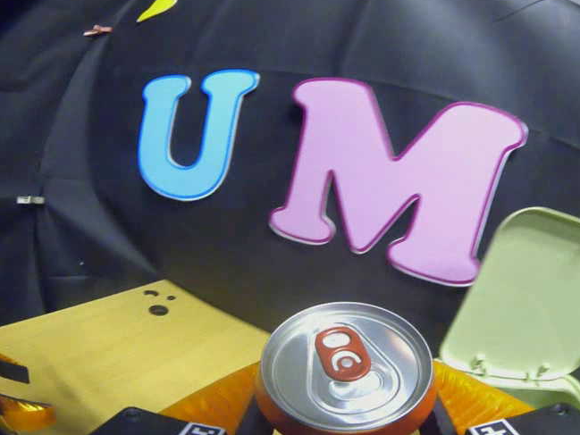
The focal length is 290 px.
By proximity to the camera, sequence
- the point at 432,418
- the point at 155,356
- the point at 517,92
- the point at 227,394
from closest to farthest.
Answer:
the point at 432,418, the point at 227,394, the point at 517,92, the point at 155,356

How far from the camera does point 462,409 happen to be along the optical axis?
6.6 centimetres

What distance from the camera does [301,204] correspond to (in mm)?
464

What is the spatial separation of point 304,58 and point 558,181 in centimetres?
44.3

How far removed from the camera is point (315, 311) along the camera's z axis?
0.099m

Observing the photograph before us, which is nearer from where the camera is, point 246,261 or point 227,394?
point 227,394

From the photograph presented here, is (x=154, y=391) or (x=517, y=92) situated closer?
(x=517, y=92)

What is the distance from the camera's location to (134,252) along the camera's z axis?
31.34 inches

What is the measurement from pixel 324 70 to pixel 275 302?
0.507 metres

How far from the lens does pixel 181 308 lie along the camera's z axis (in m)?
0.726

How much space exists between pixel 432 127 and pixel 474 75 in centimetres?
11.8

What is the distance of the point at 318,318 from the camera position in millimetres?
96

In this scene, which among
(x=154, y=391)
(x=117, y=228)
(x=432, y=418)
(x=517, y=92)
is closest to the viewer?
(x=432, y=418)

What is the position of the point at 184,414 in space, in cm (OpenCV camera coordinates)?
(-4.3, 7.8, 7.5)

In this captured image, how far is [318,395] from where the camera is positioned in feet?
0.232

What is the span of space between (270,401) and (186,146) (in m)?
0.564

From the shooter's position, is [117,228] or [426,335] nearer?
[426,335]

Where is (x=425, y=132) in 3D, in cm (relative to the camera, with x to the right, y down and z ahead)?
(18.1, -13.8, 34.7)

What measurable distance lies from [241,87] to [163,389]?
0.640 metres

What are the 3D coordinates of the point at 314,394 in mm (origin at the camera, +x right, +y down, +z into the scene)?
(5, 60, 71)

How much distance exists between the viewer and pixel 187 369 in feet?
1.606

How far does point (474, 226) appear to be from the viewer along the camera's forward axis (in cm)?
34.0

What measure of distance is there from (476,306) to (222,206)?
18.54 inches
